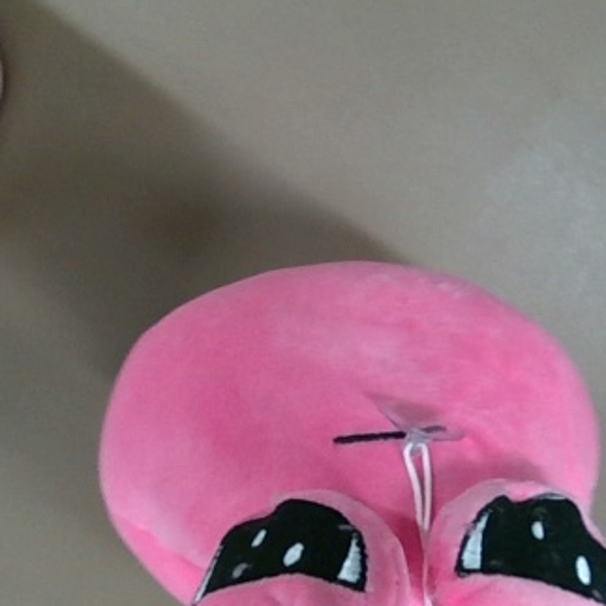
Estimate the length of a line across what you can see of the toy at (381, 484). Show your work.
Physical size ≈ 15.7 cm
Opposite edges: (100, 484), (595, 484)
Size in the image = 595 − 100 = 495 px
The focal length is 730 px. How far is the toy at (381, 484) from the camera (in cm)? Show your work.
Depth = focal length × physical size / size in the image = 730 × 15.7 / 495 = 23.2 cm
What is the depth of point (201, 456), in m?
0.219
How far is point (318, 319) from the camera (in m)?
0.233
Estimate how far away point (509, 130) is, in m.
0.432
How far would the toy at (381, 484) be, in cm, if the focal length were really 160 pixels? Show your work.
Depth = focal length × physical size / size in the image = 160 × 15.7 / 495 = 5.1 cm
